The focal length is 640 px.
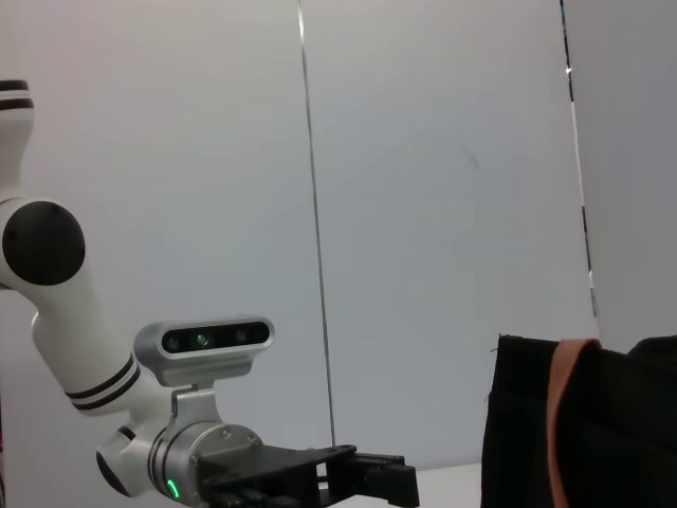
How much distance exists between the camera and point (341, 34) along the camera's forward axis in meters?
0.972

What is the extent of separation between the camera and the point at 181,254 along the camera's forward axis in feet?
2.934

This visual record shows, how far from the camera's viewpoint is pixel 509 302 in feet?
3.237

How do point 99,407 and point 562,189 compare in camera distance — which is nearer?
point 99,407

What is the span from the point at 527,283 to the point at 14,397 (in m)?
0.739

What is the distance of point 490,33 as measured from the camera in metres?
1.012

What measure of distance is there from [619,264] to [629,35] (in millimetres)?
321

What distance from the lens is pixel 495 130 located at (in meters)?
1.005

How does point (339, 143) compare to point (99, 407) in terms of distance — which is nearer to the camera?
point (99, 407)

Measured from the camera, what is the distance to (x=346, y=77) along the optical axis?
96.8 cm

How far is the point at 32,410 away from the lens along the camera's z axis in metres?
0.832

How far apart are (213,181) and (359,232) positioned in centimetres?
22.3

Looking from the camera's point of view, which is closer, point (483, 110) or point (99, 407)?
point (99, 407)

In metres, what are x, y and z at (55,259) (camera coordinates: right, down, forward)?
(-0.218, 0.003, 0.485)

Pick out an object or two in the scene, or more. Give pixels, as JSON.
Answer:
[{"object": "bag", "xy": [603, 424]}]

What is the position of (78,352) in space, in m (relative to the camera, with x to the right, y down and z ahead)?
(-0.209, 0.076, 0.506)

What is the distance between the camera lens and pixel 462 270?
97.6 cm

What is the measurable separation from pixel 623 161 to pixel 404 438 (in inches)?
20.04
